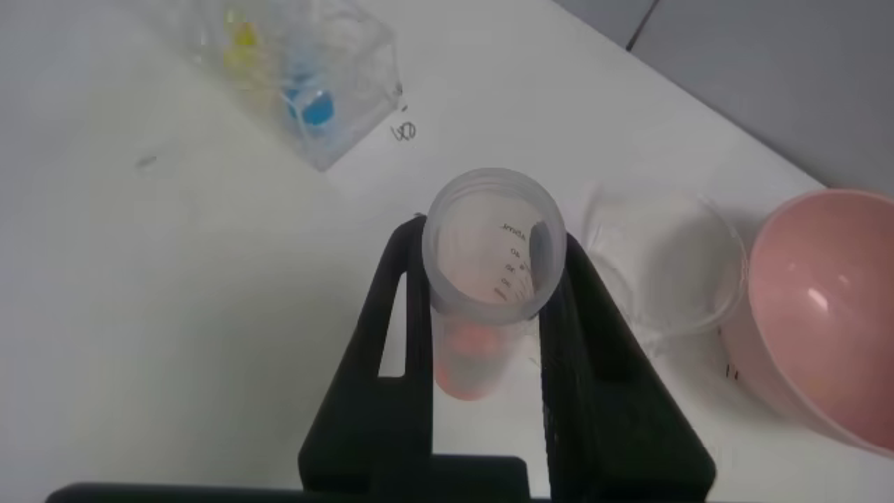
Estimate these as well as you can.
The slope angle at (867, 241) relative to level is 59 deg.
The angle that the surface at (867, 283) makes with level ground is 51 deg.
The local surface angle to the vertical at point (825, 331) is 79 deg.
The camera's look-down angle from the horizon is 69 deg.
